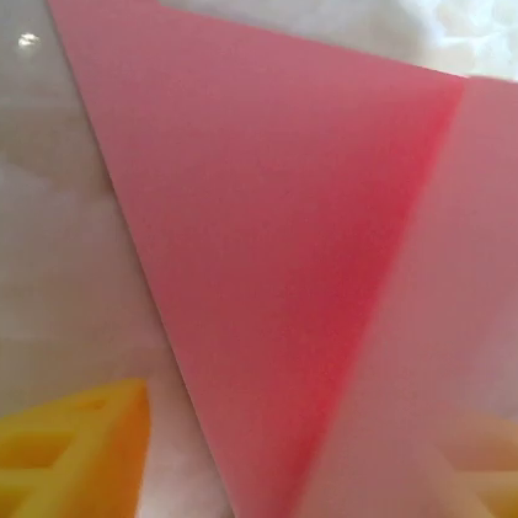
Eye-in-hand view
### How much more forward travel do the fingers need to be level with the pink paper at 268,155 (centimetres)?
2.2cm

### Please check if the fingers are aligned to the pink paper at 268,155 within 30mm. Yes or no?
no

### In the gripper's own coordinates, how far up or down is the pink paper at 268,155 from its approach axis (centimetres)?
up 4.3cm

